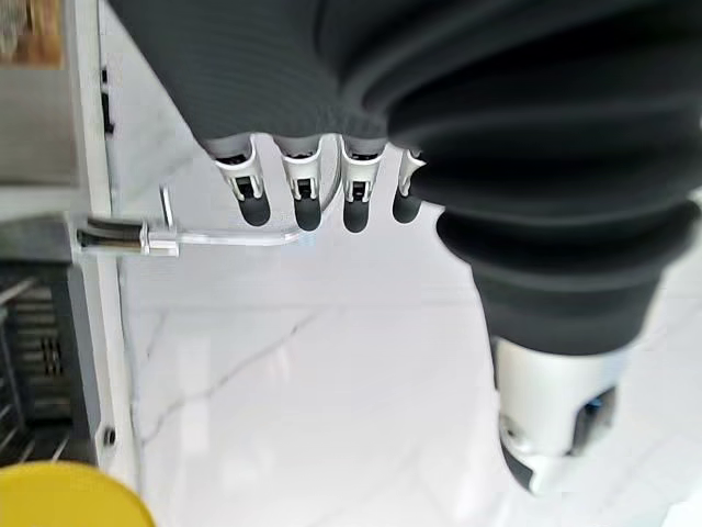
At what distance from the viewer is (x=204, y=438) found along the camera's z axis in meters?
0.568

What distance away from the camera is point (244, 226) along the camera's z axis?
0.506 meters

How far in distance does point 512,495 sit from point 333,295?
798 mm

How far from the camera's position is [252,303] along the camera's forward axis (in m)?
0.541

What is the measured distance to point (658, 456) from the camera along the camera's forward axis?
2.913 feet

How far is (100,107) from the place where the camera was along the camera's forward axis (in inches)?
16.20

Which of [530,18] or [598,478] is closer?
[530,18]

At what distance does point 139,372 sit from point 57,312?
0.217 m

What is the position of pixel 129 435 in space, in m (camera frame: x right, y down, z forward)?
(-0.347, 0.233, 0.522)

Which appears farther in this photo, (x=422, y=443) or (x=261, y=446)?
(x=422, y=443)

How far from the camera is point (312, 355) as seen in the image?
601mm

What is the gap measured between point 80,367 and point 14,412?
7.3cm

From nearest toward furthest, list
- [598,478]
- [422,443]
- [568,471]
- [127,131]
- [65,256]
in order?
[568,471] → [65,256] → [127,131] → [422,443] → [598,478]

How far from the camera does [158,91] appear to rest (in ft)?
1.408

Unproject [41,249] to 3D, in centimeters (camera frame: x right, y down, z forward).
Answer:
(-29.6, -3.3, 31.7)

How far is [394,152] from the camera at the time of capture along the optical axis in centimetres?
55.6

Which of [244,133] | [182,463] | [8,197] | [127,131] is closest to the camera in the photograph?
[244,133]

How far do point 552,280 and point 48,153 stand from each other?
45.3cm

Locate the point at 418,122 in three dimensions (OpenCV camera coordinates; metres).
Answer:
(0.012, -0.030, 0.061)

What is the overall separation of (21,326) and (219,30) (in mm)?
396

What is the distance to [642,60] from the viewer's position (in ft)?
0.131

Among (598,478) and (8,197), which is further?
(598,478)

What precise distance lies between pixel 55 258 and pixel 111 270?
138 millimetres
